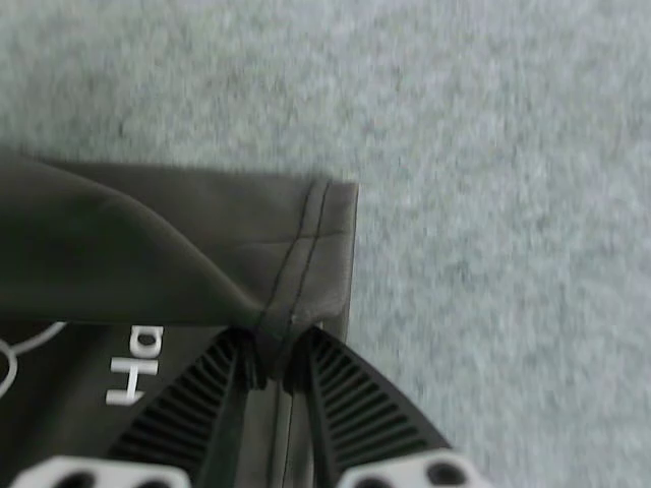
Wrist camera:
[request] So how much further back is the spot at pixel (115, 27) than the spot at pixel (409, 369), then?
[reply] I'd say 38 mm.
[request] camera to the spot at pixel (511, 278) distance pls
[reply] Maybe 216 mm.
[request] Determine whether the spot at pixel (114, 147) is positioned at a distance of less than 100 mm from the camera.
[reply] no
